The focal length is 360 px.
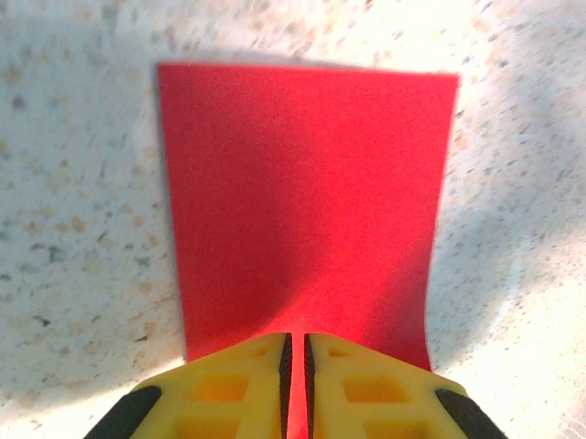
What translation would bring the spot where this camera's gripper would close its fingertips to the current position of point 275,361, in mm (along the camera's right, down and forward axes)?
(-5, -5, -20)

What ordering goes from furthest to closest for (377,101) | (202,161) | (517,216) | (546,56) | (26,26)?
(517,216) → (546,56) → (377,101) → (202,161) → (26,26)

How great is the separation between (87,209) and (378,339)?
0.111 meters

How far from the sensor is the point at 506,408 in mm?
231

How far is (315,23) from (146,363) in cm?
9.4

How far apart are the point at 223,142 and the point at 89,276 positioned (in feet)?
0.137

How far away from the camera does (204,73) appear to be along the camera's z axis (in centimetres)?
7.6

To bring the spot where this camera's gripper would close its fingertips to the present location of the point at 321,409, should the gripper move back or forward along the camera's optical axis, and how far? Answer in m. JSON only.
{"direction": "back", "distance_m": 0.034}

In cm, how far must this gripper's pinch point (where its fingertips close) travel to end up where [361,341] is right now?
4.7

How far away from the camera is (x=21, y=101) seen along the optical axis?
6.2cm

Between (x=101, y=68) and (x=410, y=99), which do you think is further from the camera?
(x=410, y=99)

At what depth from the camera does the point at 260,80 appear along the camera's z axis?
8.3cm

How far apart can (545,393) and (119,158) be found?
0.328 m

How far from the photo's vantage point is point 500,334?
192mm

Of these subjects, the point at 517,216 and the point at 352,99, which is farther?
the point at 517,216

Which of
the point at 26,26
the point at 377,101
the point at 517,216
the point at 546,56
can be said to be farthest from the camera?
the point at 517,216

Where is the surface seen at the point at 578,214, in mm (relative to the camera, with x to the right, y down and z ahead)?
(160, -3, 197)

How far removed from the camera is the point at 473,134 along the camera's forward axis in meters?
0.129

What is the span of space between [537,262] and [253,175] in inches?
6.94

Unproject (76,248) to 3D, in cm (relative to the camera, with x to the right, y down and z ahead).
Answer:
(-4.5, 0.6, 7.4)

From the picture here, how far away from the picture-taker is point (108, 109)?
6.9cm

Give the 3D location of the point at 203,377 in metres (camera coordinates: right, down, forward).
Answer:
(-0.017, 0.031, 0.069)

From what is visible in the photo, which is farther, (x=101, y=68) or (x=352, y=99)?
(x=352, y=99)

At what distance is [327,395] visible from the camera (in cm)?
6.1

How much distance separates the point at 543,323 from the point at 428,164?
0.557 feet

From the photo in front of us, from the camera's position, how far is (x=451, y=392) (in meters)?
0.062

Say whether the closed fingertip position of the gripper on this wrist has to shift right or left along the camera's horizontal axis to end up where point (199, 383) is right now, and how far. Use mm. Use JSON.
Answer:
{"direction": "left", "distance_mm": 19}
